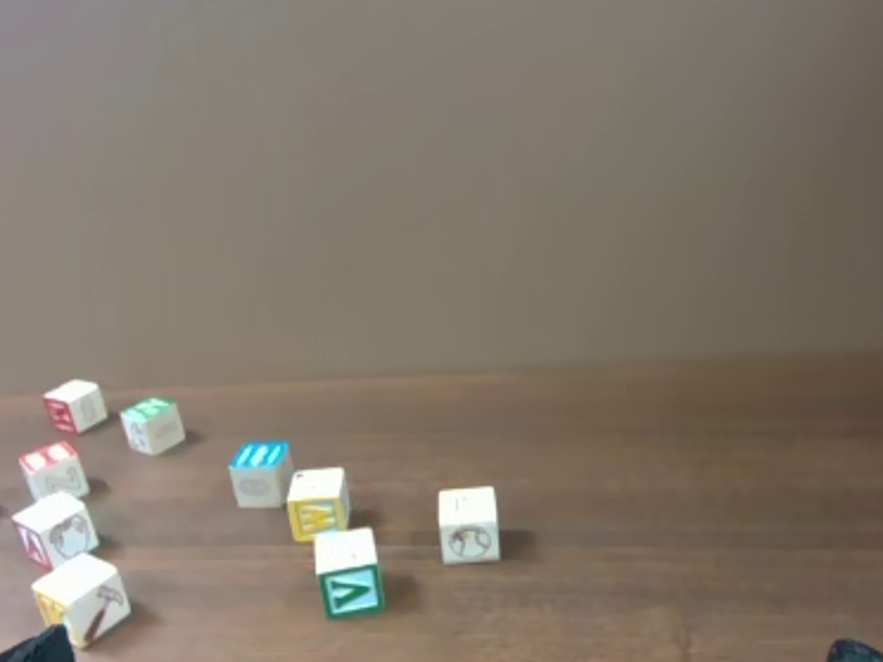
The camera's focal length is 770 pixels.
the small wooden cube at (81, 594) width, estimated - 4.1 centimeters.
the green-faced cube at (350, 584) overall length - 4.0 centimeters.
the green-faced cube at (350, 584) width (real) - 2.8 centimeters.
